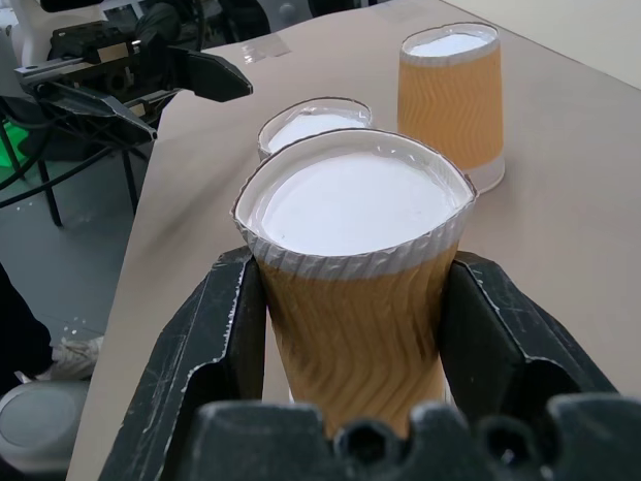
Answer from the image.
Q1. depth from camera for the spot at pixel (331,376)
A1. Close to 8.9 centimeters.

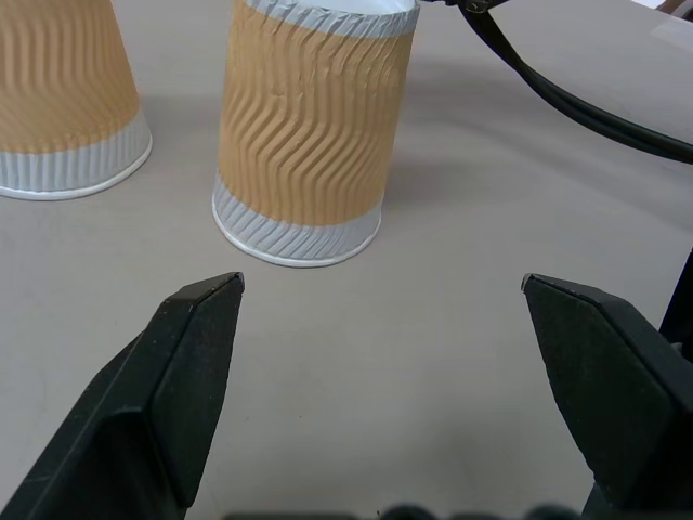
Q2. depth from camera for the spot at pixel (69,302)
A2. Close to 13.9 centimeters.

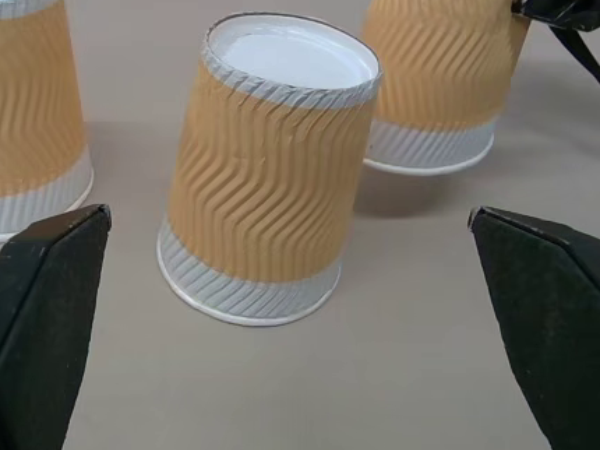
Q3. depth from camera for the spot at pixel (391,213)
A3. Close to 25.6 centimeters.

